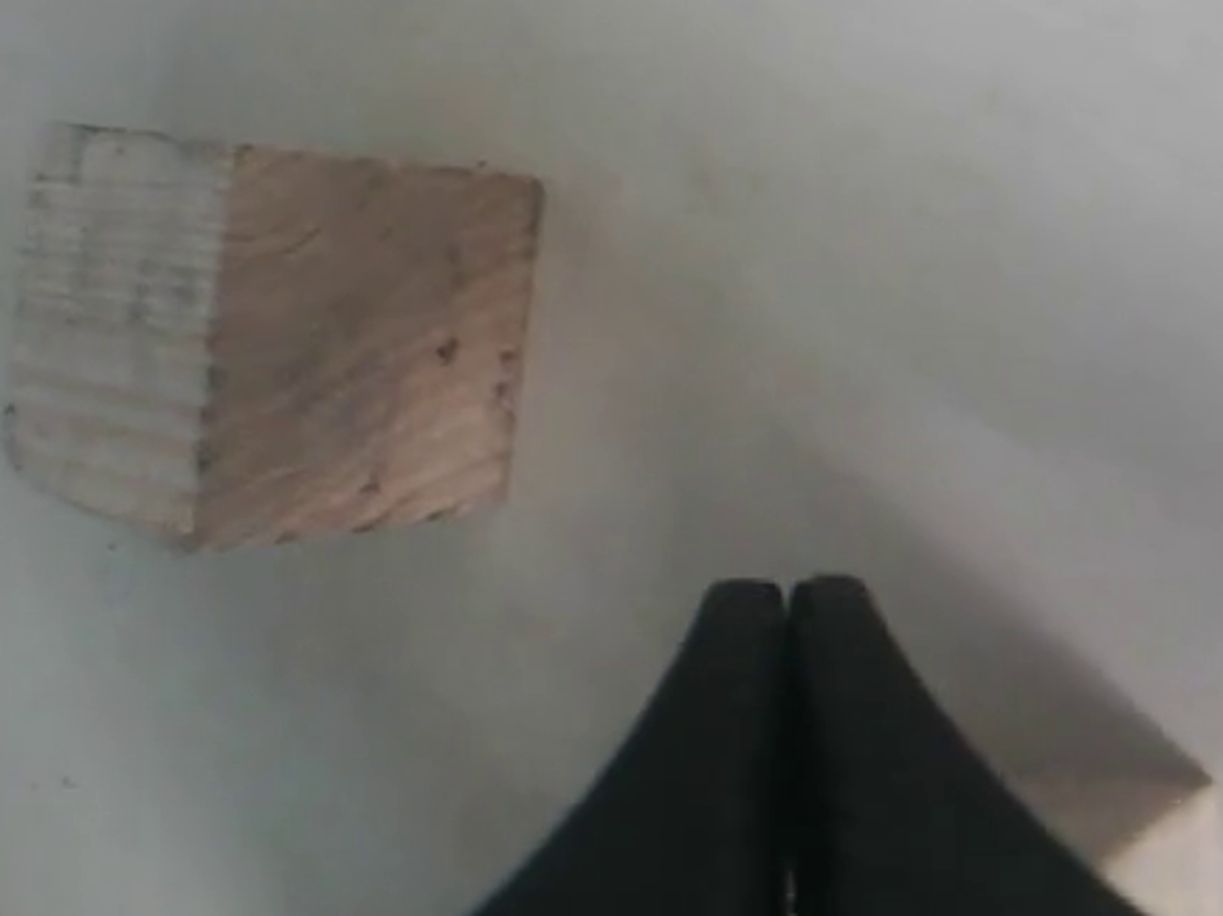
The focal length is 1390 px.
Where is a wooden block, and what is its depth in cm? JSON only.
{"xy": [271, 339], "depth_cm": 17.4}
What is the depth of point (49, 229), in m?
0.19
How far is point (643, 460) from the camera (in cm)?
19.1
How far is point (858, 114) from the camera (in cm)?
17.0
